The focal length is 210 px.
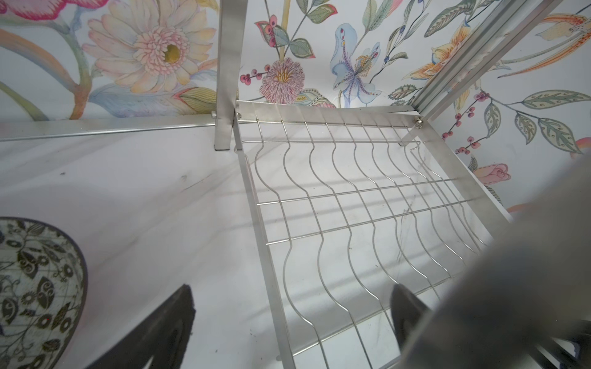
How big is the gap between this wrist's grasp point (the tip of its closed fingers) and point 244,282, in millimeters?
138

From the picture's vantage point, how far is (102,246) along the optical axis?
0.191 meters

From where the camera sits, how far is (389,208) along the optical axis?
327mm

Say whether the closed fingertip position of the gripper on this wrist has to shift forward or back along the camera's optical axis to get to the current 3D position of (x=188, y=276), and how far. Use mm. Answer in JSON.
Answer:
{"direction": "forward", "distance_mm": 107}

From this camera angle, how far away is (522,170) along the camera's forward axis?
1.575ft

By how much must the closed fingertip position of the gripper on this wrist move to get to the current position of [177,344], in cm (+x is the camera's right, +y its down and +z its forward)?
(-4.5, 1.1, -1.2)

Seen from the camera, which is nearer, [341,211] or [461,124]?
[341,211]

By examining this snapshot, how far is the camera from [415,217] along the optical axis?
338mm

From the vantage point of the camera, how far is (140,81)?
0.896 ft

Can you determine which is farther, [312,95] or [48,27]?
[312,95]

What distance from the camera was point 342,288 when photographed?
0.242 meters

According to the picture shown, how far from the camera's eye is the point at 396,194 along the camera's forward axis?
35.5 centimetres

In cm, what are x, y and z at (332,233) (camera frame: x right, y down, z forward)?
(5.3, 6.7, 27.4)

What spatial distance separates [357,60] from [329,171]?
24.6 centimetres

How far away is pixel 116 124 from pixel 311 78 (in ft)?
1.053

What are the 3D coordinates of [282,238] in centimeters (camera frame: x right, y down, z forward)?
(-1.2, 6.7, 25.1)

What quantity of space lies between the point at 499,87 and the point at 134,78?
730 millimetres

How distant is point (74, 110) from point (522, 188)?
851mm

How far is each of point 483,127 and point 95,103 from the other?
78.2cm

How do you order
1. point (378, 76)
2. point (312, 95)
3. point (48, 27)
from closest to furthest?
point (48, 27)
point (312, 95)
point (378, 76)

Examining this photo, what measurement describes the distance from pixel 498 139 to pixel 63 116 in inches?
32.61

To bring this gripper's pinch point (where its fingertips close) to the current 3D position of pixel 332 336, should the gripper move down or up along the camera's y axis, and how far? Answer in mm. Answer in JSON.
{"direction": "down", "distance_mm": 101}

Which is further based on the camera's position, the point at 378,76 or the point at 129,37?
the point at 378,76

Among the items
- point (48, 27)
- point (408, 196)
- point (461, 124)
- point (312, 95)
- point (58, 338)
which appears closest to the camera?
point (58, 338)

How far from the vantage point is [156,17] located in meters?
0.235

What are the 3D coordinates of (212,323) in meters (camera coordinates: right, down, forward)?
(-0.073, 0.122, 0.188)

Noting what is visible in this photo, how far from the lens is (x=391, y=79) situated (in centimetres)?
51.9
